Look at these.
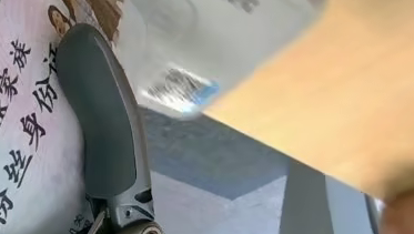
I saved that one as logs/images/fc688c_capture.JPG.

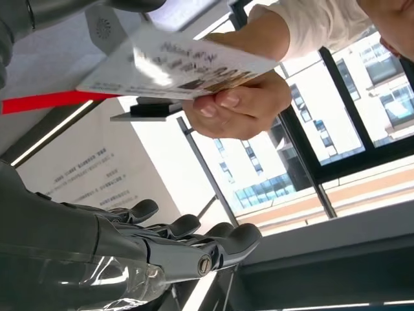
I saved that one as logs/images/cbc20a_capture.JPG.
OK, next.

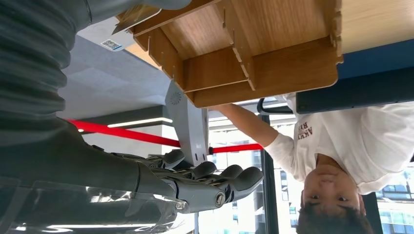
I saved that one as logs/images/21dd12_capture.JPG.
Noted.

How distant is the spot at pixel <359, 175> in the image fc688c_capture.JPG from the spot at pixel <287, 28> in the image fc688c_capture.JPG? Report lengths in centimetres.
19.7
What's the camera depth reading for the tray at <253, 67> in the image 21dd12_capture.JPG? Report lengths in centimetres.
29.4
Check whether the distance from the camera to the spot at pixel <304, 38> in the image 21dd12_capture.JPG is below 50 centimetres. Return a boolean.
true
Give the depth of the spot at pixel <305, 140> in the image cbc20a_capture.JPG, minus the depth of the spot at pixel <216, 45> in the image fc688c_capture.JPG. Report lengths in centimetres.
335.9
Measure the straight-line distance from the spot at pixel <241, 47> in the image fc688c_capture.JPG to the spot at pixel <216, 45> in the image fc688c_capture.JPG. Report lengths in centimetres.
1.0
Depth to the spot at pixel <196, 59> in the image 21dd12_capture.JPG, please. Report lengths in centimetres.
31.3
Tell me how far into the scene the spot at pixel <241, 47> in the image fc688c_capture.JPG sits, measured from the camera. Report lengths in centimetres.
19.3
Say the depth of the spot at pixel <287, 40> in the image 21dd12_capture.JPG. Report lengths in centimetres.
27.1
